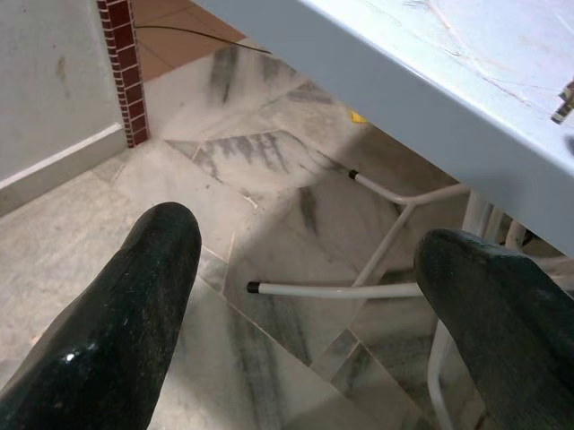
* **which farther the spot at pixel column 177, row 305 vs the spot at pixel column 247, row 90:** The spot at pixel column 247, row 90
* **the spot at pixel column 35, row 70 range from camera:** 69 centimeters
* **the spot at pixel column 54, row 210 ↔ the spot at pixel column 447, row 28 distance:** 91 centimeters
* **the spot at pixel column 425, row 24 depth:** 21 centimeters
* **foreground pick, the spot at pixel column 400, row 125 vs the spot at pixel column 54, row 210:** The spot at pixel column 400, row 125
